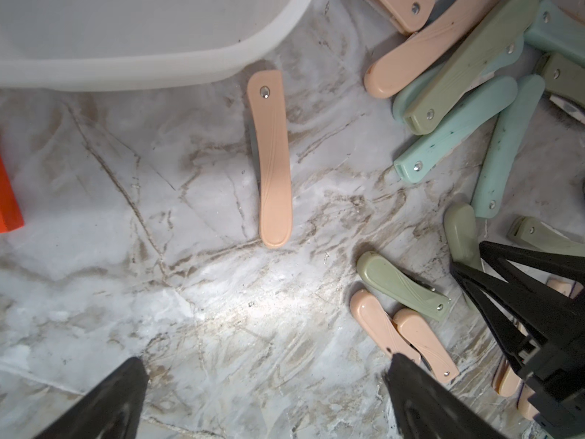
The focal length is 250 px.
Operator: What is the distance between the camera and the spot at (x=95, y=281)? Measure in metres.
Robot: Roughly 0.141 m
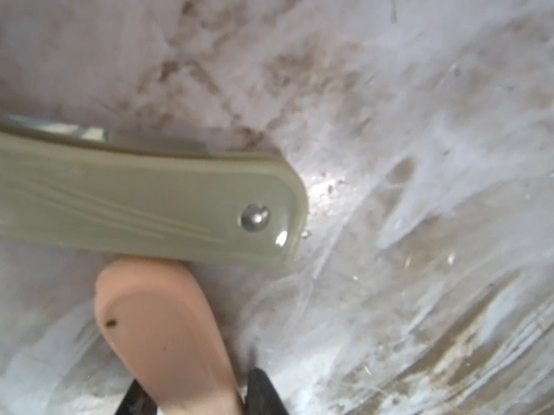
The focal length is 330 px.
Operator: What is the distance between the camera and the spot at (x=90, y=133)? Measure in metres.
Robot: Roughly 0.056 m
